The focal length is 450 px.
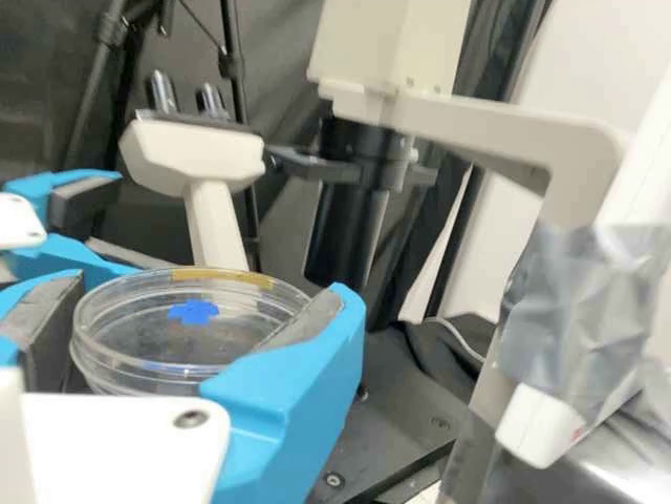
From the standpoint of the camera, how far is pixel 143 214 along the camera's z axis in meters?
0.911

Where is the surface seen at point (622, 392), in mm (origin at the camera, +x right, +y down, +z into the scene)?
(109, 54, 178)

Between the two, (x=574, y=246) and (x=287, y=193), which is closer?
(x=574, y=246)

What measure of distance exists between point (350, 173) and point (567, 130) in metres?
0.122

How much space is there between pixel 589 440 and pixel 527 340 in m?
0.051

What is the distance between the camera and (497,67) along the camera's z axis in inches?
39.28

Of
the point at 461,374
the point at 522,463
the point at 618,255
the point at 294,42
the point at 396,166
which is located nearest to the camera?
the point at 618,255

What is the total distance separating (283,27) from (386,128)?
0.856m

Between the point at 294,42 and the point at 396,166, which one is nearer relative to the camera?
the point at 396,166

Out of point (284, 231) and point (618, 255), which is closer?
point (618, 255)

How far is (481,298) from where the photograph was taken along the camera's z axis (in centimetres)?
106.1

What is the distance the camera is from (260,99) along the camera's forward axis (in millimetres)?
1014

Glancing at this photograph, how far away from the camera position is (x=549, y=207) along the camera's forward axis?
0.552ft

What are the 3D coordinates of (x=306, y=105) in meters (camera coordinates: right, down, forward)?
(-0.079, -0.347, 1.086)

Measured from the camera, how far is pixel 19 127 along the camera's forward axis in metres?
0.778

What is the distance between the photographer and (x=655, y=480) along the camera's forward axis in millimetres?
163

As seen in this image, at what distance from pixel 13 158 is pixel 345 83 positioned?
78.0 centimetres

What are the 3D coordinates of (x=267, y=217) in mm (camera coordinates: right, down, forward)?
(-163, -77, 1036)

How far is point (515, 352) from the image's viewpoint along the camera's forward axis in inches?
6.86

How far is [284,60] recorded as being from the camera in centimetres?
101.7

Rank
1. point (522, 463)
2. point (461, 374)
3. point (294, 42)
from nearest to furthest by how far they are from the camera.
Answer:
point (522, 463) < point (461, 374) < point (294, 42)

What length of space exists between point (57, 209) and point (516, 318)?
0.337 m

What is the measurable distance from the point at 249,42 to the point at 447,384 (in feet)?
2.535
